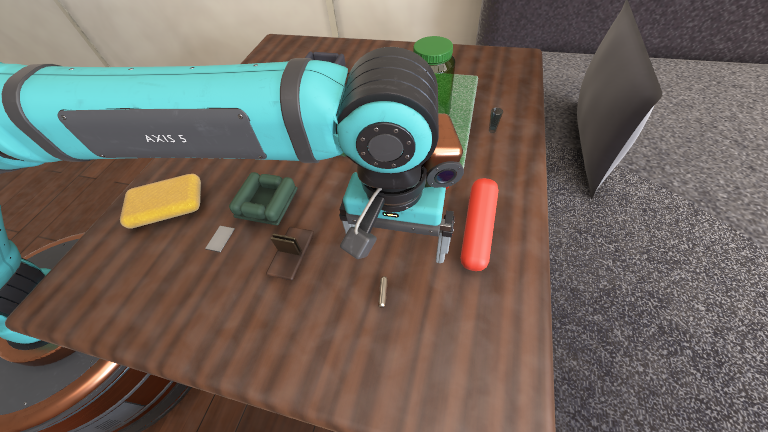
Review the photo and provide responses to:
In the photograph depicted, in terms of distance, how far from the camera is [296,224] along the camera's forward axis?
64.7cm

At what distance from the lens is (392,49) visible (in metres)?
0.274

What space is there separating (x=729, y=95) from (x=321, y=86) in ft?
4.226

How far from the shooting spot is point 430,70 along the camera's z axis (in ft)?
0.931

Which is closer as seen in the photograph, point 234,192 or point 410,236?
point 410,236

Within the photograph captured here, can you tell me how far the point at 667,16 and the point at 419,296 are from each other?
120.4 centimetres

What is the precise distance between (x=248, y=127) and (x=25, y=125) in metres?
0.202

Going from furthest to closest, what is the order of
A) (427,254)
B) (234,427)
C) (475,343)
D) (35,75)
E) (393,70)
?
(234,427), (427,254), (475,343), (35,75), (393,70)

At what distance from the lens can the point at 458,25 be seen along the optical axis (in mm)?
1409

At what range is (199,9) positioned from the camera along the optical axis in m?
1.649

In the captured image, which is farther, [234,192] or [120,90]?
[234,192]

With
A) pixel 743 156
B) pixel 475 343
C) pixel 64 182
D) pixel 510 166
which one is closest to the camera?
pixel 475 343

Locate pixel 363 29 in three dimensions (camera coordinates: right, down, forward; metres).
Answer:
(-0.094, -0.854, 1.523)

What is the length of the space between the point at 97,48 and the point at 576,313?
2798 mm

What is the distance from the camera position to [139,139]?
296mm

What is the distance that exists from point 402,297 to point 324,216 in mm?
226

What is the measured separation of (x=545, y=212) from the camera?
62.6cm

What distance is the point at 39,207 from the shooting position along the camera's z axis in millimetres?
1812

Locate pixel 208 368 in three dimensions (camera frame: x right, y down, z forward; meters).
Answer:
(-0.263, 0.229, 0.499)

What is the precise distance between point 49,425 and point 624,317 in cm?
133.8

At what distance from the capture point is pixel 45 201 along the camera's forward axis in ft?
6.025

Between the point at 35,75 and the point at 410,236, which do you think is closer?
the point at 35,75

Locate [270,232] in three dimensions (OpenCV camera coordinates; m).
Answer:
(-0.218, 0.032, 0.640)
